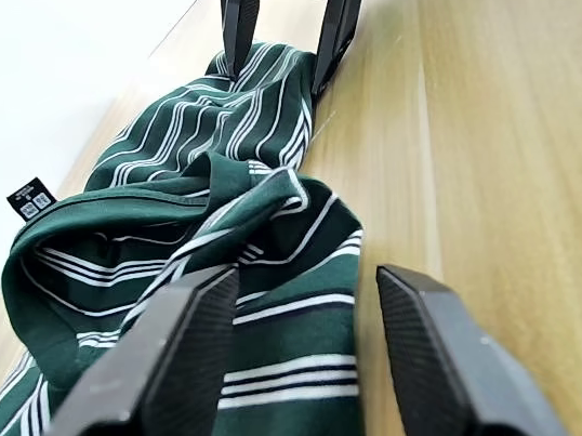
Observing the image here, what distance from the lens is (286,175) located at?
0.124 m

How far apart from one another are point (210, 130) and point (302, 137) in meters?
0.080

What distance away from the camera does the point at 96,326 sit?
0.171 meters

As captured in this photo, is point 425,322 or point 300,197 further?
point 300,197

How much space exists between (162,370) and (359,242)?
0.081 meters

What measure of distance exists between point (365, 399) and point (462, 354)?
1.84 inches

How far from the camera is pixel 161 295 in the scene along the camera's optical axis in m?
0.075

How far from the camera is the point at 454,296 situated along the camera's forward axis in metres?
0.072

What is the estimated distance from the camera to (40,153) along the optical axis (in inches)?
27.05

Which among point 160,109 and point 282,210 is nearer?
point 282,210

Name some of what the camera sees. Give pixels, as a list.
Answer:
- T-shirt [277,279]

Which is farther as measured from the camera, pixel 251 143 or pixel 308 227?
pixel 251 143

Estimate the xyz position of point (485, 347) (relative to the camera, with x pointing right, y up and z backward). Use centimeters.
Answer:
(3.6, -2.4, -5.9)

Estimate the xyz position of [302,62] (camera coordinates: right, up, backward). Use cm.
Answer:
(0.7, 9.4, -20.4)

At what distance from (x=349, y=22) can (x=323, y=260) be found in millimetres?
145

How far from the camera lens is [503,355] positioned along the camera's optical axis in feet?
0.191

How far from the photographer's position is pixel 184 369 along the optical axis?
0.208ft

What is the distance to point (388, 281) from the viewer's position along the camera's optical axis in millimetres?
92
